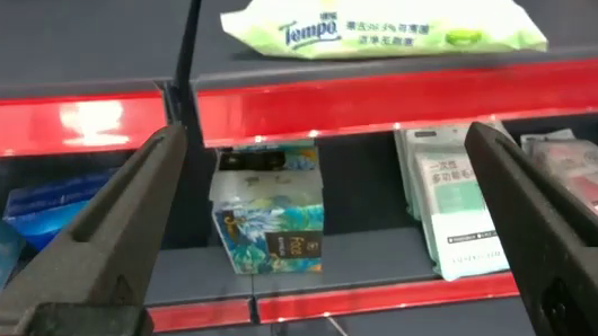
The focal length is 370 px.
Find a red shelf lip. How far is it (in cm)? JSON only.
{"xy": [313, 108], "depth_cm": 25.6}
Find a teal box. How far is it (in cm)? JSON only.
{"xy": [267, 213], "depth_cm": 44.5}
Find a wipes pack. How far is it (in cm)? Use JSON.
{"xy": [353, 0], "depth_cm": 23.0}
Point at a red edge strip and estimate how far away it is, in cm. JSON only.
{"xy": [280, 309], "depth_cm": 57.6}
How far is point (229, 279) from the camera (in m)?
0.587
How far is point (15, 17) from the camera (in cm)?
30.7
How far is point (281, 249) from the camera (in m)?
0.520
